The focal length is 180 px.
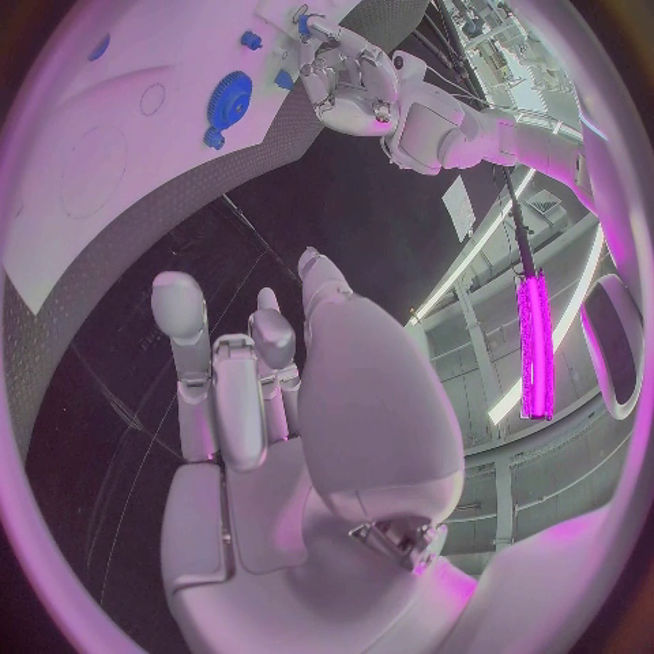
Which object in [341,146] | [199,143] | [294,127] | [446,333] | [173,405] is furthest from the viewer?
[446,333]

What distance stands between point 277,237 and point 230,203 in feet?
0.94

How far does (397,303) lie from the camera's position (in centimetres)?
117.9

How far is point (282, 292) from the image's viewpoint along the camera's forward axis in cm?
93.0

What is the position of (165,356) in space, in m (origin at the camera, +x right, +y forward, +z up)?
(-0.573, 0.527, -0.088)

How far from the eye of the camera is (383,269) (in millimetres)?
1069

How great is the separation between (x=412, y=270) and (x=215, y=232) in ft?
3.71

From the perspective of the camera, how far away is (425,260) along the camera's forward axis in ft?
3.49

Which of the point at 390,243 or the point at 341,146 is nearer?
the point at 341,146

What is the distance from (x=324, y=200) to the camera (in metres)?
0.88

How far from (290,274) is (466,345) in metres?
2.60

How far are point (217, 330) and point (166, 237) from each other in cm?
36.3

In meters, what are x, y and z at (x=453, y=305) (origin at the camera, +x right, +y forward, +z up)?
(2.181, 2.576, 0.272)

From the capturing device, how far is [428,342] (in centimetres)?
307.2

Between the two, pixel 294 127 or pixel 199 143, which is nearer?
pixel 199 143

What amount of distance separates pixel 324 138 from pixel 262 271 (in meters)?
0.64

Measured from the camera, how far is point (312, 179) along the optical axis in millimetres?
825

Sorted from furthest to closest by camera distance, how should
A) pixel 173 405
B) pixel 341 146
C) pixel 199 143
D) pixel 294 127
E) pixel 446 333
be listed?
pixel 446 333 → pixel 341 146 → pixel 173 405 → pixel 294 127 → pixel 199 143

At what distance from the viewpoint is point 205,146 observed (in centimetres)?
16.2

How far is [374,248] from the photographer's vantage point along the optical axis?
101.2 centimetres

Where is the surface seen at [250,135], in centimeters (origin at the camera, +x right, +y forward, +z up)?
(-12.2, 23.4, 26.1)

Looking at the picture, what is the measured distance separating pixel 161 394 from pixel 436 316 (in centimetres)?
359.1
